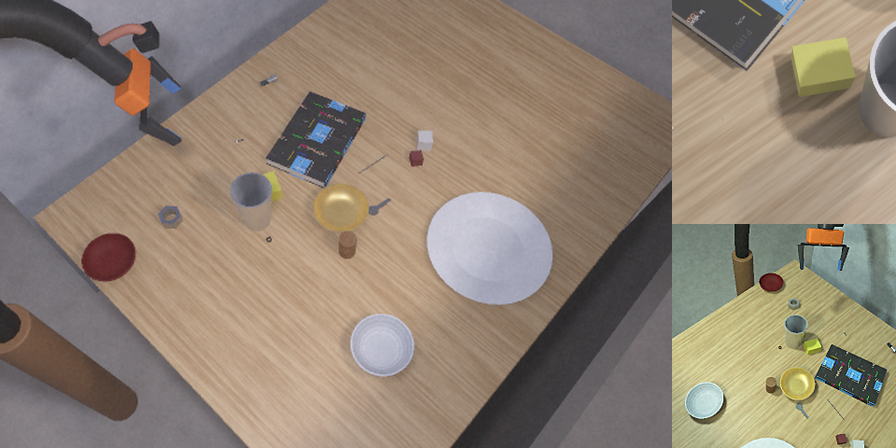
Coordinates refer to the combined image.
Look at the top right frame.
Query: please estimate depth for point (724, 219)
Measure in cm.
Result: about 37.0 cm
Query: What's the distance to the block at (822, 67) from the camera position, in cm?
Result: about 37.0 cm
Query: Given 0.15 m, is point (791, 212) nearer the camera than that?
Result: no
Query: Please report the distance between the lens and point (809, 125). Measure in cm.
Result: about 38.9 cm
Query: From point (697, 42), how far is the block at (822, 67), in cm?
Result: about 11.8 cm
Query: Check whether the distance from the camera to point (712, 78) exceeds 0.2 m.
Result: yes
